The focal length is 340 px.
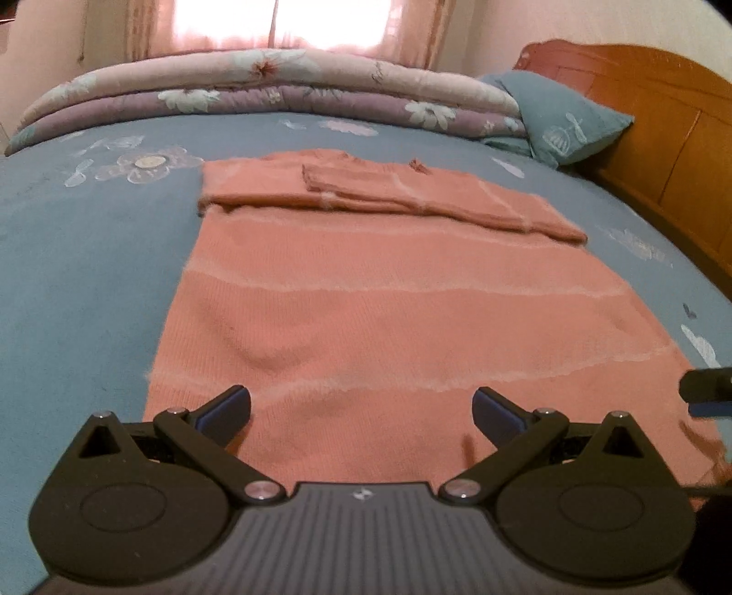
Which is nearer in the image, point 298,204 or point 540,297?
point 540,297

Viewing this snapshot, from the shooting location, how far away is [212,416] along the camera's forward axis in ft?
0.331

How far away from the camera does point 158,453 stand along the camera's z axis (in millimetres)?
78

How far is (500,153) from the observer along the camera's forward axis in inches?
34.04

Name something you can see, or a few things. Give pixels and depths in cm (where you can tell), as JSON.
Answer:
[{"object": "blue pillow", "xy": [562, 119], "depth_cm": 84.4}, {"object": "salmon-pink knit sweater", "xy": [379, 293], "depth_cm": 23.6}, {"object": "blue flower-print bedsheet", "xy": [82, 256], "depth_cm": 22.0}, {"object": "wooden headboard", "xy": [676, 137]}, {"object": "rolled floral quilt", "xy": [274, 87], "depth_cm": 78.3}]

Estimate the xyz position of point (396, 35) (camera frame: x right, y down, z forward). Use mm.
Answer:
(236, -1909, 1791)

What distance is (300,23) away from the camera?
5.284ft

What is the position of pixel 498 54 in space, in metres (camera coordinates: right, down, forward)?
(0.870, -1.634, 1.598)

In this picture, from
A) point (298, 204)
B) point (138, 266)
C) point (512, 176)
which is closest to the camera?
point (138, 266)

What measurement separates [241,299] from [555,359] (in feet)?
0.713

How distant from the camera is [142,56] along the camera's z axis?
4.707 ft

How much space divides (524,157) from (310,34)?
5.808ft

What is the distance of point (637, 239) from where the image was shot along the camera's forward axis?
1.871ft

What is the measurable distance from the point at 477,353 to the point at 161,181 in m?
0.407

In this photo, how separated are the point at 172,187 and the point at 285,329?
28.2 centimetres

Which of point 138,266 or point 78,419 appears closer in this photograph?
point 78,419

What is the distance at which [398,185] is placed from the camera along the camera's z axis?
1.315 ft

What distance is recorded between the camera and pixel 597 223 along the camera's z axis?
0.558 m
